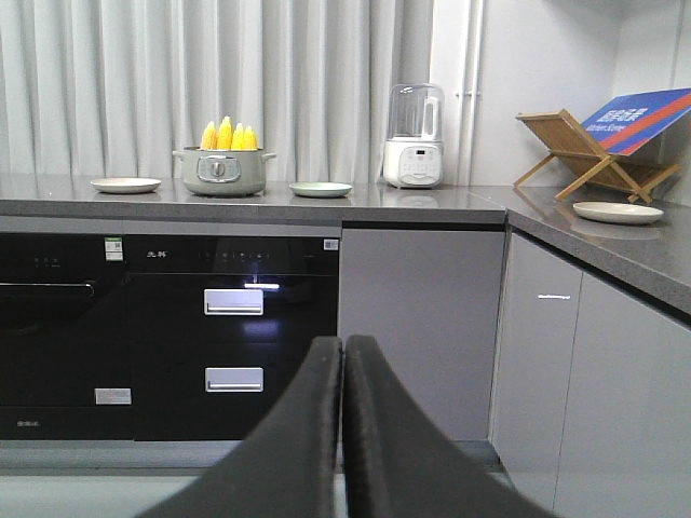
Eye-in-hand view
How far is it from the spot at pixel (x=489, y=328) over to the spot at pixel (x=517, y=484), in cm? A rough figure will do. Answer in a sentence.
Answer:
A string stretched from the spot at pixel (x=489, y=328) to the spot at pixel (x=517, y=484) would measure 41 cm.
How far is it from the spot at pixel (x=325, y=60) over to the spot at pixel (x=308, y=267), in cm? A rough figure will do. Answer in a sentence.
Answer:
A string stretched from the spot at pixel (x=325, y=60) to the spot at pixel (x=308, y=267) would measure 86 cm.
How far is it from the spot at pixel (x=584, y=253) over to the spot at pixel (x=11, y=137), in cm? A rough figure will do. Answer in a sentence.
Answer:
A string stretched from the spot at pixel (x=584, y=253) to the spot at pixel (x=11, y=137) would measure 196 cm.
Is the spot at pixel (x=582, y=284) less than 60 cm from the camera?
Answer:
nope
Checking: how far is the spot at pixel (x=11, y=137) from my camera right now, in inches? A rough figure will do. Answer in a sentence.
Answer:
Relative to the camera, the spot at pixel (x=11, y=137) sits at a depth of 78 in.
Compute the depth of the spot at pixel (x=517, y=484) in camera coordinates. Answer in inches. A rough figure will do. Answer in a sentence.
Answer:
The range from the camera to the spot at pixel (x=517, y=484) is 55 in.
